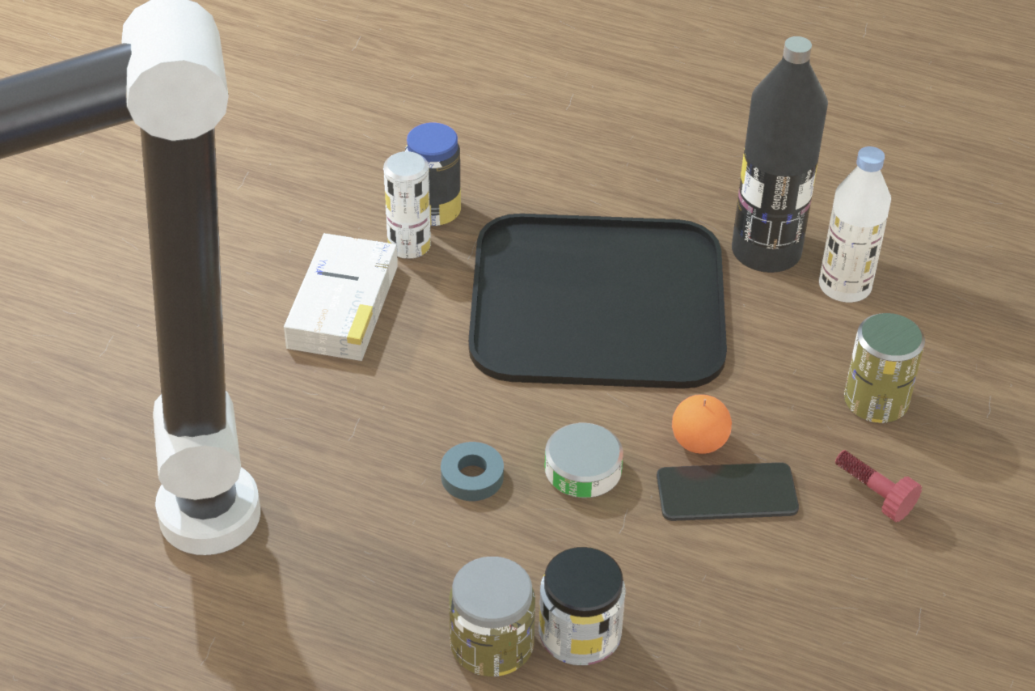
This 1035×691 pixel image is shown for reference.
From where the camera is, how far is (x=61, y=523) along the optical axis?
1891 mm

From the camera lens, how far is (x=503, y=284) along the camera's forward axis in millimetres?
2151

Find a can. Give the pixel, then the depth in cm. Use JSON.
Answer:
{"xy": [884, 367], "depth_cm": 193.7}

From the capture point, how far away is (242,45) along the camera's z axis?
8.154 ft

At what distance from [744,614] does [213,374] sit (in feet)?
1.946

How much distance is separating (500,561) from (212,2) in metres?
1.160

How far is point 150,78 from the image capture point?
143.0 centimetres

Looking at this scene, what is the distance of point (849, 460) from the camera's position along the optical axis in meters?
1.924

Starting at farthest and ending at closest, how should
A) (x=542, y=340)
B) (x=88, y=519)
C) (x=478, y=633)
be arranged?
(x=542, y=340)
(x=88, y=519)
(x=478, y=633)

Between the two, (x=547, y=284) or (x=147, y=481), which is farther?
(x=547, y=284)

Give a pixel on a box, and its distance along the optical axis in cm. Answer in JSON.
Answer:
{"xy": [341, 297], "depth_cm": 208.3}

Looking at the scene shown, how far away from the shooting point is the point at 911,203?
89.33 inches

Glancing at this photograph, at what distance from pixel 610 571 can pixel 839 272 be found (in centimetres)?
56.8

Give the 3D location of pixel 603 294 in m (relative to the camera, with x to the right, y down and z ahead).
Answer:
(0.104, -0.062, 2.142)

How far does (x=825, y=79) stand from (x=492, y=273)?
1.986ft

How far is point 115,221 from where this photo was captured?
2.227m

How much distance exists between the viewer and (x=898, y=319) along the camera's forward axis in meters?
1.966

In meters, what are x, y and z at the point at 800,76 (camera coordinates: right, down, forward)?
(0.318, -0.303, 1.993)

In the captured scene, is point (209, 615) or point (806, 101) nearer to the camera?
point (209, 615)
